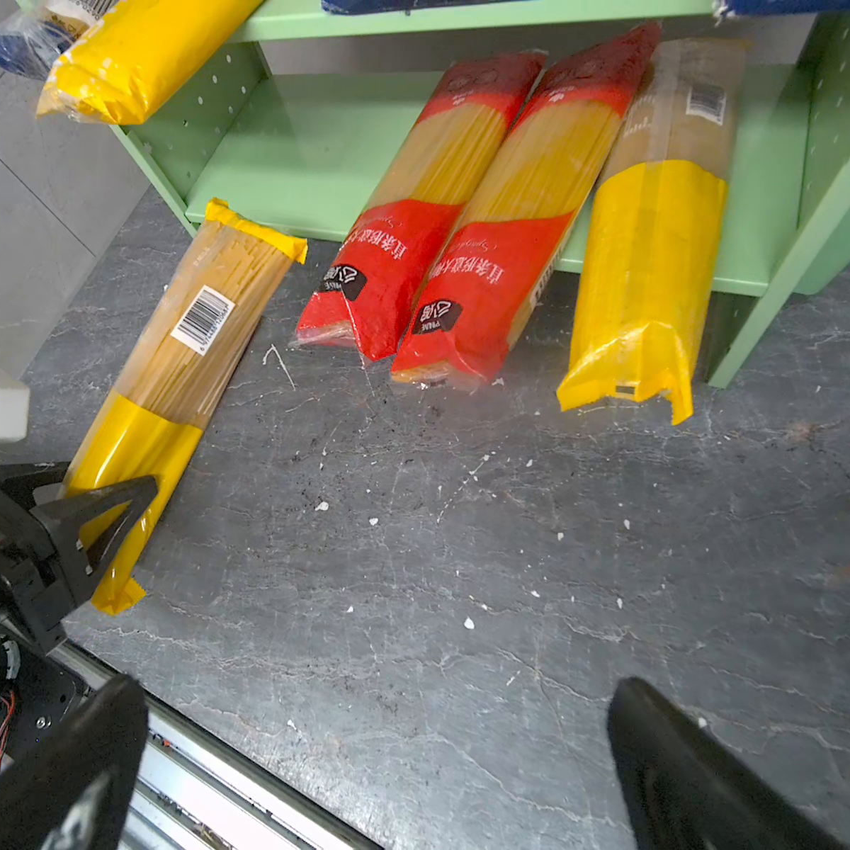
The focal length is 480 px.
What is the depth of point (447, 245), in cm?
34.2
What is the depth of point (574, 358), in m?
0.281
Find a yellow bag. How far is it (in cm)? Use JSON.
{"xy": [647, 278], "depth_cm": 26.4}
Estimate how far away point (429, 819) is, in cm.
32.8
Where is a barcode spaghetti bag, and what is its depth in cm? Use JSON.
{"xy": [486, 278], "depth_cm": 29.6}
